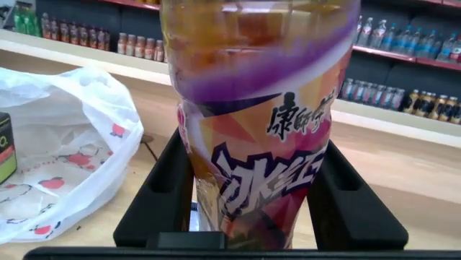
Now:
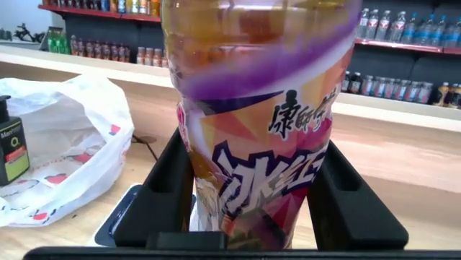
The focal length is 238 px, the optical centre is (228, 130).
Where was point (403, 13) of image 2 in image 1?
[384, 21]
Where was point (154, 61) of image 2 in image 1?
[136, 49]
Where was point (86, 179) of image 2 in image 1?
[95, 188]
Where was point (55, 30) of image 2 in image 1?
[23, 6]
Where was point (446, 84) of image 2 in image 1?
[416, 92]
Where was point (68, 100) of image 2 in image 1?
[62, 93]
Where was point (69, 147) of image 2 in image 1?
[60, 146]
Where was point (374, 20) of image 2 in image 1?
[358, 26]
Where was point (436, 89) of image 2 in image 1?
[408, 95]
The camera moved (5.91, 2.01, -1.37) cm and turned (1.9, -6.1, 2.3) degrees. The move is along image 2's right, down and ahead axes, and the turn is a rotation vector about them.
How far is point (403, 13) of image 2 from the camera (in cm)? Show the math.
In image 1: (384, 21)
Lens distortion: small
With the camera's turn undone = (384, 21) rotated by (-1.9, 6.1, -2.3) degrees = (415, 15)
Disparity in x = 415 - 403 = 12 px
Pixels from centre = 415 - 228 = 187 px
Depth = (focal length × move right - pixels from centre × move ahead) / disparity = (238 × 5.91 - 187 × (-1.37)) / 12 = (1406.58 - (-256.19)) / 12 = 1662.77 / 12 = 138.6 cm
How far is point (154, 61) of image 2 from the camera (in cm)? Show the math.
In image 1: (136, 49)
Lens distortion: small
With the camera's turn undone = (136, 49) rotated by (-1.9, 6.1, -2.3) degrees = (162, 63)
Disparity in x = 162 - 154 = 8 px, too small to triangulate
Depth ≈ 167.9 cm
